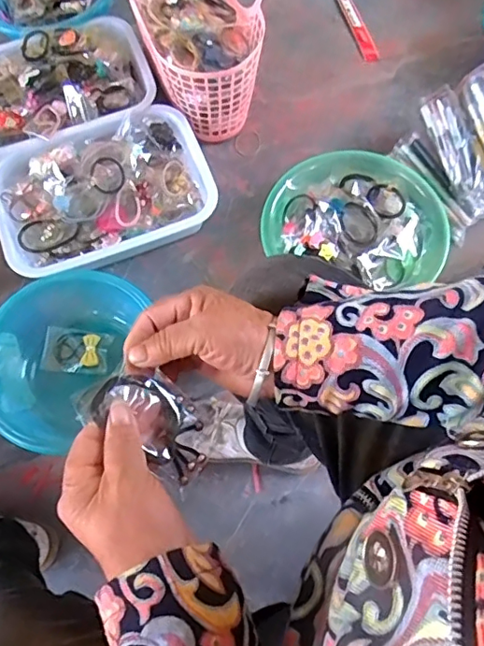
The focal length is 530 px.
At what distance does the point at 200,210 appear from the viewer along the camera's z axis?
2.408 feet

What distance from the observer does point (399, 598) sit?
0.223 metres

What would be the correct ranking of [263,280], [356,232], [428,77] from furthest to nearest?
[428,77]
[356,232]
[263,280]

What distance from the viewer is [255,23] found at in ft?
2.430

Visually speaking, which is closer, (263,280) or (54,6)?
(263,280)

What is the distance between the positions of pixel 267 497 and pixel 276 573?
0.106 metres

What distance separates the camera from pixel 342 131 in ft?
2.808

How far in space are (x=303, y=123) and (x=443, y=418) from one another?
25.02 inches

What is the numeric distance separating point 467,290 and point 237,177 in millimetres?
528

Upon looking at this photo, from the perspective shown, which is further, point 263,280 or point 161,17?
point 161,17

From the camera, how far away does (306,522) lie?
31.33 inches

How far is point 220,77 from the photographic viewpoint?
70.0cm

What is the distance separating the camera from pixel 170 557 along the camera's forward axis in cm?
29.7

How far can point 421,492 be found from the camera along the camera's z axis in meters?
0.223

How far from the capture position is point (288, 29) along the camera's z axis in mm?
945

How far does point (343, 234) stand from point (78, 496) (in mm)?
489

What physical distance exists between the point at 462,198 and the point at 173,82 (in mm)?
430

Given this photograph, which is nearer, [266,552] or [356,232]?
[356,232]

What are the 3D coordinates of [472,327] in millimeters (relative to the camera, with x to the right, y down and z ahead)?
(143, 3, 331)

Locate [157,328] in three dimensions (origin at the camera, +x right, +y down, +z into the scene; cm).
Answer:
(-5.9, 0.4, 36.9)

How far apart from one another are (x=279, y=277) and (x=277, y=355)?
9.4 centimetres

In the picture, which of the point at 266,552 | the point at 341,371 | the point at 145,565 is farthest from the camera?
the point at 266,552

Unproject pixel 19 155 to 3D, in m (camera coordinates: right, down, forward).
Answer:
(-0.311, -0.233, 0.744)
